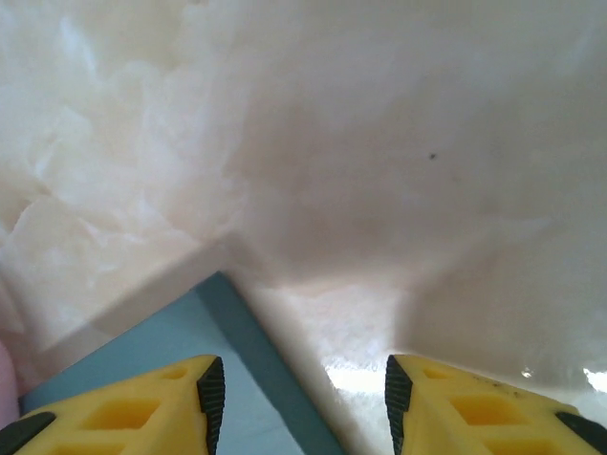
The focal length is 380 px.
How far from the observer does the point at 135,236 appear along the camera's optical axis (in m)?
0.12

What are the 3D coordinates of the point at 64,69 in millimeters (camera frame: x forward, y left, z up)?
(115, 73, 49)

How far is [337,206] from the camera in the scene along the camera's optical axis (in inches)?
3.79

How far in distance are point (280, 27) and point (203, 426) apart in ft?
0.30

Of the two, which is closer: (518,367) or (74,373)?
(518,367)

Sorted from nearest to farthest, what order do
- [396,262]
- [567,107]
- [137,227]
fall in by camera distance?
[567,107]
[396,262]
[137,227]

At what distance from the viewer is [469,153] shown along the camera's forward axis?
8.3 cm

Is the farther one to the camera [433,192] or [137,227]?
[137,227]

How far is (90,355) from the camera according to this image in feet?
0.44

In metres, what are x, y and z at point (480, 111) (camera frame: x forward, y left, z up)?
(0.080, -0.038, 0.025)

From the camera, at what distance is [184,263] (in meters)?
0.12

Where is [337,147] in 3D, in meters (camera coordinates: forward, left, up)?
(0.092, -0.008, 0.020)

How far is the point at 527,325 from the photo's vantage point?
0.288 feet

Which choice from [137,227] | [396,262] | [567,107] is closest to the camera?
[567,107]

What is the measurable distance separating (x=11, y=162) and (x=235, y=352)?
106mm

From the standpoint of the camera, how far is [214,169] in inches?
4.16

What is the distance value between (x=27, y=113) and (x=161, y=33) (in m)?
0.06

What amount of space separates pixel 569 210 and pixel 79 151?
0.450 feet

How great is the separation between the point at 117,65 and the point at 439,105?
0.294 feet

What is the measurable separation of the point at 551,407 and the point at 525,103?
5.8 cm

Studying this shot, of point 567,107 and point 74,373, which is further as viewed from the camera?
point 74,373

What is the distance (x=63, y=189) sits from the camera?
0.421ft

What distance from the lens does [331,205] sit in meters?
0.10
